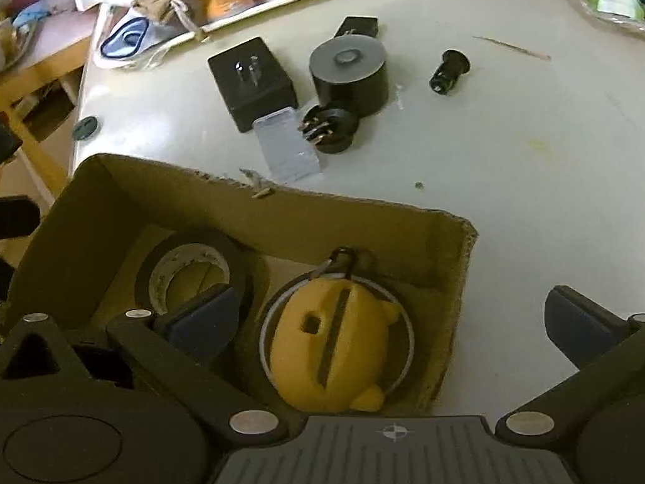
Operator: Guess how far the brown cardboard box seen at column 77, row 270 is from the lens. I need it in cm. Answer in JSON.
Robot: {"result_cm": 23.9}
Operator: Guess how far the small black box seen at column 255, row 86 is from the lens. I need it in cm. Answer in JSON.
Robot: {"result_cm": 34.9}
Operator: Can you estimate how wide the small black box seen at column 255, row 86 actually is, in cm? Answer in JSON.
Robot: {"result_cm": 5.3}
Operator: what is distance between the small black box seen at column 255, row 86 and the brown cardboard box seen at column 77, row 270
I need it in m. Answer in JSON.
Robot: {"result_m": 0.190}
